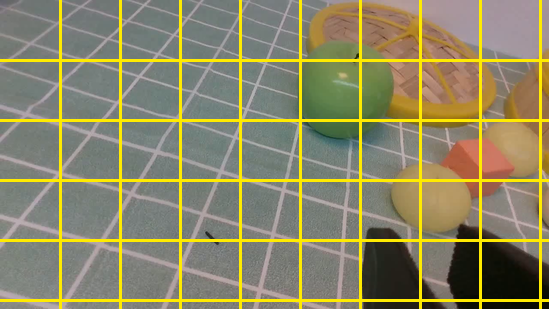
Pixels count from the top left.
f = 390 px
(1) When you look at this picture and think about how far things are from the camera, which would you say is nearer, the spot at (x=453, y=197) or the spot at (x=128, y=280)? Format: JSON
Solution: {"result": "spot at (x=128, y=280)"}
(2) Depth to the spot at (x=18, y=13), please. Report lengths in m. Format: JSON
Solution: {"result_m": 0.36}
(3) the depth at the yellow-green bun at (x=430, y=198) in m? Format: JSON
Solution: {"result_m": 0.27}
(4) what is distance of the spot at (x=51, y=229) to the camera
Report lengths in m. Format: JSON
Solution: {"result_m": 0.22}
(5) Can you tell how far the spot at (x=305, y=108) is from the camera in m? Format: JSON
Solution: {"result_m": 0.32}
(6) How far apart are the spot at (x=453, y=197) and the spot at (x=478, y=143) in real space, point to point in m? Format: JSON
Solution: {"result_m": 0.08}
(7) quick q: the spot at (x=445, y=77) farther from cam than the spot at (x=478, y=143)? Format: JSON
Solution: {"result": true}
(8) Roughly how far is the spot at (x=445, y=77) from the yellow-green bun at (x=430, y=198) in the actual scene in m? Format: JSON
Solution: {"result_m": 0.18}
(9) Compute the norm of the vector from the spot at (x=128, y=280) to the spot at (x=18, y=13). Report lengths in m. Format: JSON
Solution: {"result_m": 0.30}
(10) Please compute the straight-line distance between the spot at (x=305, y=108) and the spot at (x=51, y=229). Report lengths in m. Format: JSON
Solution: {"result_m": 0.20}
